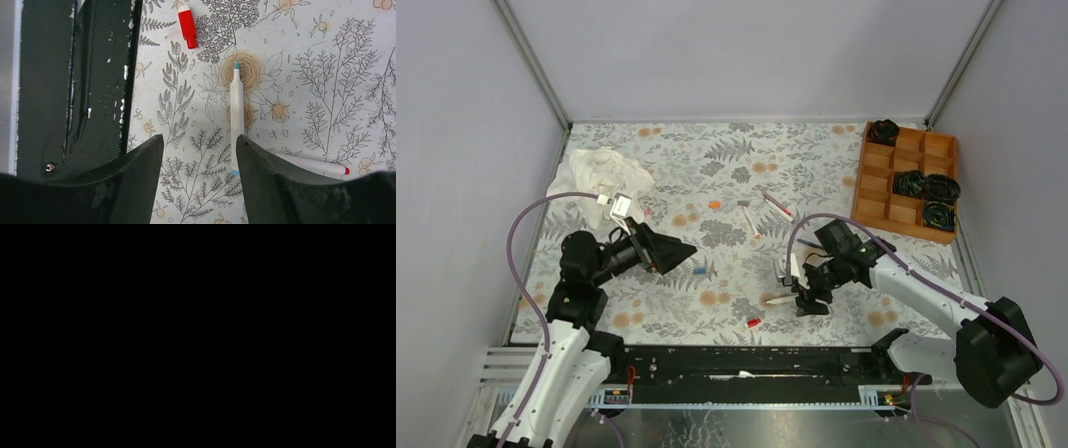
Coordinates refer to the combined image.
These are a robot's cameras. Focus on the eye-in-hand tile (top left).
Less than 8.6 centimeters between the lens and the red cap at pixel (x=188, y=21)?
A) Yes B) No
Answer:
B
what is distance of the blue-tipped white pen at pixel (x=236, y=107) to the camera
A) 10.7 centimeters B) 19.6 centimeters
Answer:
B
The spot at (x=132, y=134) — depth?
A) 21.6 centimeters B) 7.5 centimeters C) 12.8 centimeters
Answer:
A
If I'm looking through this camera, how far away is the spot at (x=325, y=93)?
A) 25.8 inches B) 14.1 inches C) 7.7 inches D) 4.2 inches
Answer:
C
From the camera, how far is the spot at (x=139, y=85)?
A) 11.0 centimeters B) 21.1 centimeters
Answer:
B
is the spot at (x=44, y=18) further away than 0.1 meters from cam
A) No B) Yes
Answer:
B
